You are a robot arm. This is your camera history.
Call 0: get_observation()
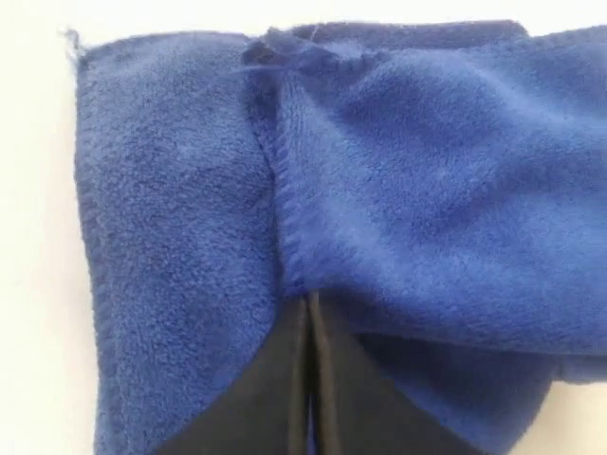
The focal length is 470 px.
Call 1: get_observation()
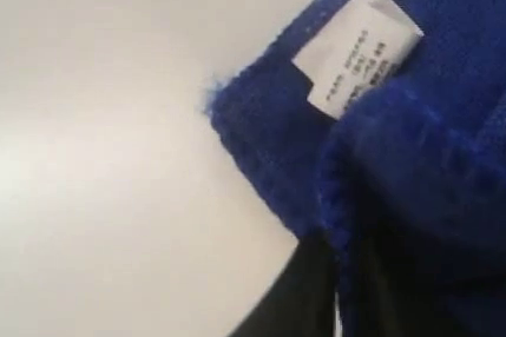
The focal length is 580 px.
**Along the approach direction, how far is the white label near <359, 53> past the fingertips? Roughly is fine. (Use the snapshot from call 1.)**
around 1 inch

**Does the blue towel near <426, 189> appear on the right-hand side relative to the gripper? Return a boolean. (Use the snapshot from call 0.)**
true

